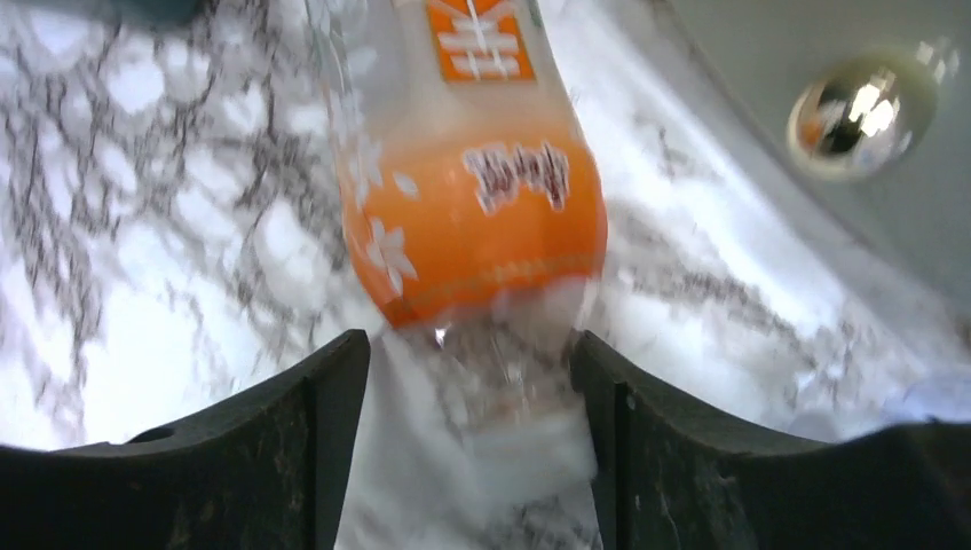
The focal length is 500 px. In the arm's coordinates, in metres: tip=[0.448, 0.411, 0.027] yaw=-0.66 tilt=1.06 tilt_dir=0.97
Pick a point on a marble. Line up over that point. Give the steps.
Marble: at (180, 283)
Where the gripper would land: (466, 339)
Offset right in the image ≈ -0.099 m
Offset up in the image ≈ 0.020 m
Image right, in the arm's axes = (cos(yaw), sin(yaw)) = (cos(-0.66), sin(-0.66)) = (0.790, -0.613)
Image up, in the arm's axes = (-sin(yaw), cos(yaw)) = (0.613, 0.790)
Move = offset right × image right + offset up × image up = -0.099 × (0.790, -0.613) + 0.020 × (0.613, 0.790) = (-0.066, 0.076) m
Goal = tip + move = (0.448, 0.411) + (-0.066, 0.076) = (0.382, 0.487) m
Length of the move = √((-0.066)² + 0.076²) = 0.101 m
Lined up before moving (within 0.02 m)? 0.101 ≥ 0.02, so no
